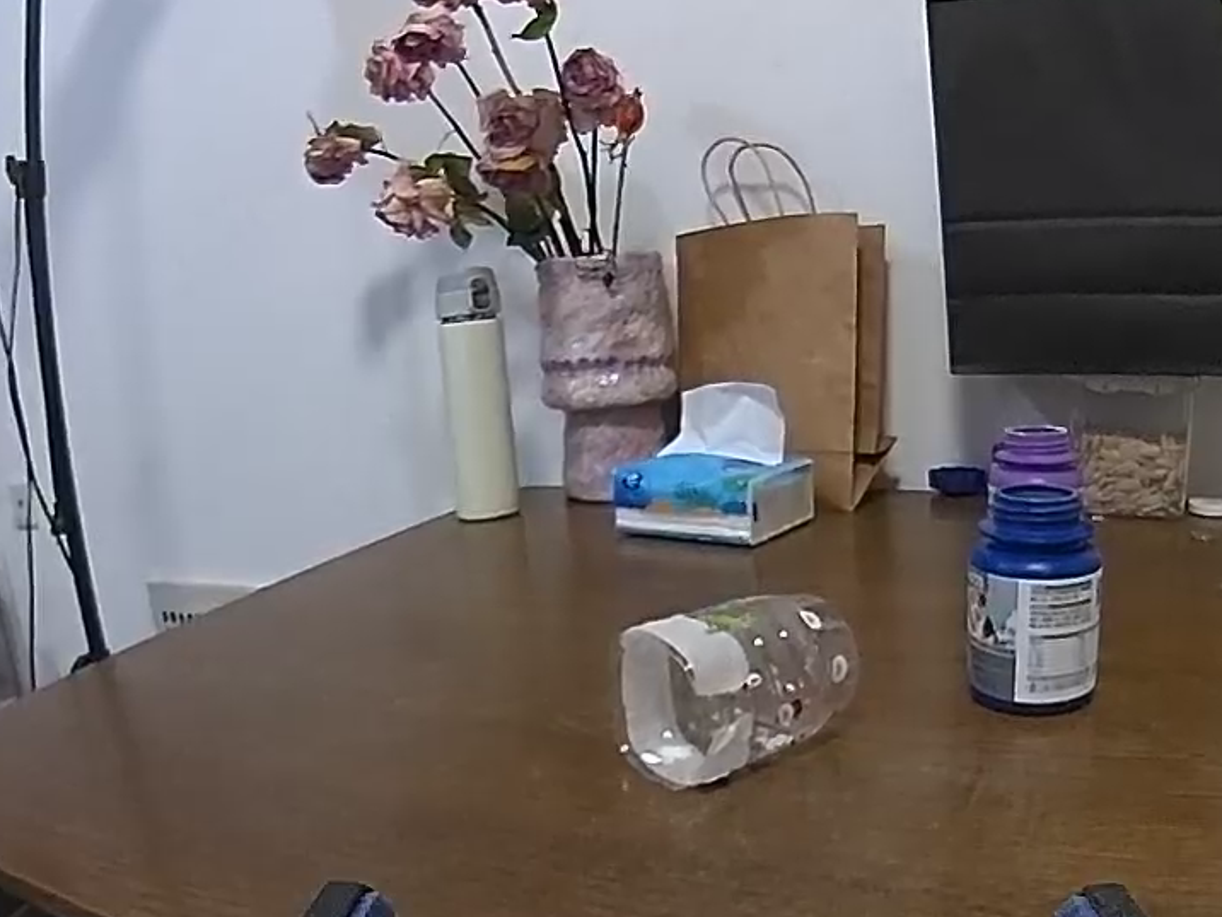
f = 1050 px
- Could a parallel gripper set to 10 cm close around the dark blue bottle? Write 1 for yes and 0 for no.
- 1
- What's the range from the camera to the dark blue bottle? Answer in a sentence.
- The dark blue bottle sits about 44.9 cm away.
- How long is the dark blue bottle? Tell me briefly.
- Best guess, 10.3 cm.
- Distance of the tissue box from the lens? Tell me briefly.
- Around 81.7 cm.
